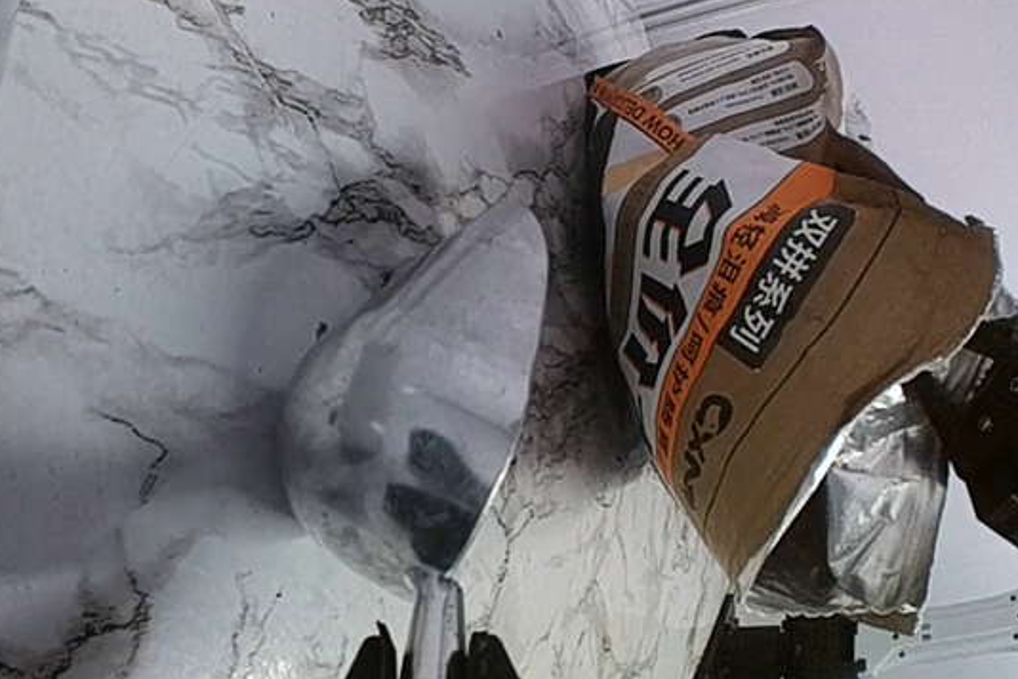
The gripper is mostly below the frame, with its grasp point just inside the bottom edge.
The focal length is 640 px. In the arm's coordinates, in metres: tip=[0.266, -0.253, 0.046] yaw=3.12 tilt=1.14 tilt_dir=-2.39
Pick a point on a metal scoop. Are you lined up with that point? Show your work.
Metal scoop: at (403, 418)
Going straight down, the gripper lands at: (253, 628)
Error right in the image ≈ -0.003 m
Error up in the image ≈ 0.040 m
Image right, in the arm's axes = (cos(yaw), sin(yaw)) = (cos(3.12), sin(3.12)) = (-1.000, 0.022)
Image up, in the arm's axes = (-sin(yaw), cos(yaw)) = (-0.022, -1.000)
Move = error right × image right + error up × image up = -0.003 × (-1.000, 0.022) + 0.040 × (-0.022, -1.000) = (0.002, -0.040) m
New position = tip + move = (0.266, -0.253) + (0.002, -0.040) = (0.268, -0.293) m
Length of the move = √(0.002² + (-0.040)²) = 0.040 m
Lined up (within 0.02 m)? 0.040 ≥ 0.02, so no
